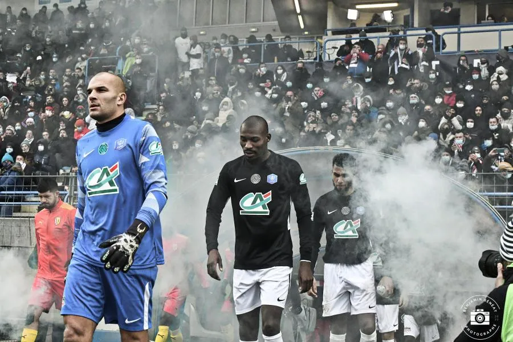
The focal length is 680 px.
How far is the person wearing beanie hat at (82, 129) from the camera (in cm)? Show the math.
Endpoints: (79, 118), (79, 139)
Physical size ~ 37.3 cm
Apparent size = 139 - 118 = 21 px
Depth = focal length * physical size / apparent size = 680 * 37.3 / 21 = 1207.8 cm
